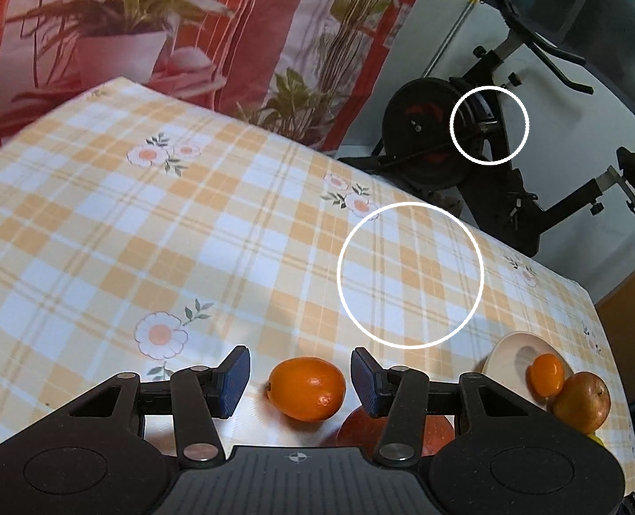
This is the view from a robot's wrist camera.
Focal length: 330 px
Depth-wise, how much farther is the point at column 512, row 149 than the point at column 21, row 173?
100.3 centimeters
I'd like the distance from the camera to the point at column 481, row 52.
94.5 centimeters
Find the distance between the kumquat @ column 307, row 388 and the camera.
15.2 centimeters
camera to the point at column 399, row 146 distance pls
134.1 centimeters
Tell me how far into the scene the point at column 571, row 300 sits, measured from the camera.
42.2 centimeters
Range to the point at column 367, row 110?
138.7 centimeters
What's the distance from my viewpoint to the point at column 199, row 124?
32.5 centimeters
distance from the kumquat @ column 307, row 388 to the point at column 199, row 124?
29.7 centimeters
